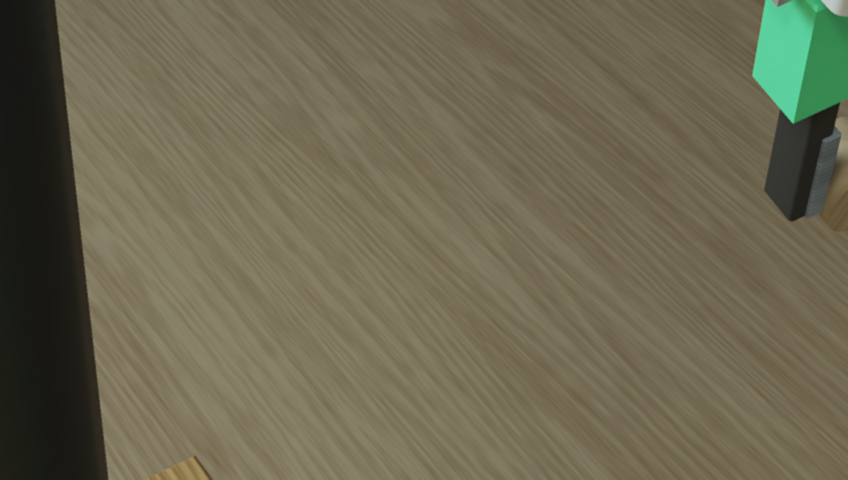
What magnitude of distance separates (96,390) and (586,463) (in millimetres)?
1479

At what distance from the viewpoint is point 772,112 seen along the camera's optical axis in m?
2.241

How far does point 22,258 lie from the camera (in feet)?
1.020

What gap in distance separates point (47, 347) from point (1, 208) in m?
0.036

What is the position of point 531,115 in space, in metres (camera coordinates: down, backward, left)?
(-0.158, -2.230, -0.136)

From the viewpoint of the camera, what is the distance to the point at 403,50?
232.9cm

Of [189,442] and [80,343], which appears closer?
[80,343]

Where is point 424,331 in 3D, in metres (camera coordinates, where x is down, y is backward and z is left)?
(0.101, -1.942, -0.001)

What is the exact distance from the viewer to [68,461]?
1.147 ft

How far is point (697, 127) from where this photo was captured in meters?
2.216

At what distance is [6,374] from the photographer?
12.78 inches

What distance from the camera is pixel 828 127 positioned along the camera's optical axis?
578 millimetres

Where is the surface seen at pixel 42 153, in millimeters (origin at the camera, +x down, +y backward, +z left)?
(-15, -303, 66)

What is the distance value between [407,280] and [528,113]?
1.132 feet

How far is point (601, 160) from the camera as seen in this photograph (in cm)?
216.6

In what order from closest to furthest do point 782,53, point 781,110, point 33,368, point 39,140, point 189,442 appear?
point 39,140 < point 33,368 < point 782,53 < point 781,110 < point 189,442

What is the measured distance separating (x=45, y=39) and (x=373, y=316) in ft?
5.479

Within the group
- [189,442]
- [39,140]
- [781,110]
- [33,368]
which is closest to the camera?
[39,140]

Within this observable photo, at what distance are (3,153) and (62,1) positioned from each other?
2.172m

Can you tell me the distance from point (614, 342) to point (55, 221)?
1.646 meters

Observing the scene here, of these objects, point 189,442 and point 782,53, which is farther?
point 189,442

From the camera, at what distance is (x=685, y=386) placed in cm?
188.6

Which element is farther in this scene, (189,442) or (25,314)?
(189,442)
